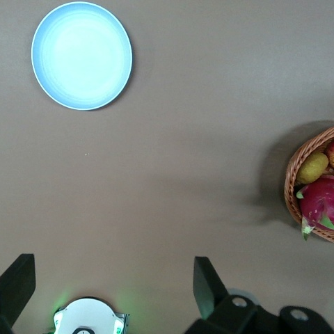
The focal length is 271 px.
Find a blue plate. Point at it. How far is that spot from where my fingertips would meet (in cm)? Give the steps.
Where the fingertips would meet: at (114, 271), depth ≈ 16.4 cm
Blue plate: at (81, 56), depth ≈ 53.5 cm
Forward = object depth - fingertip depth = 53.5 - 16.4 = 37.1 cm
Right of the fingertips ≈ -8.9 cm
Down from the fingertips ≈ -29.0 cm
Distance = sqrt(forward^2 + right^2 + down^2) = sqrt(37.1^2 + (-8.9)^2 + (-29.0)^2) = 47.9 cm
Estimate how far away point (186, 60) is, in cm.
54.1
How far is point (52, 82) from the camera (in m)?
0.545
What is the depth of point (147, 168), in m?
0.607
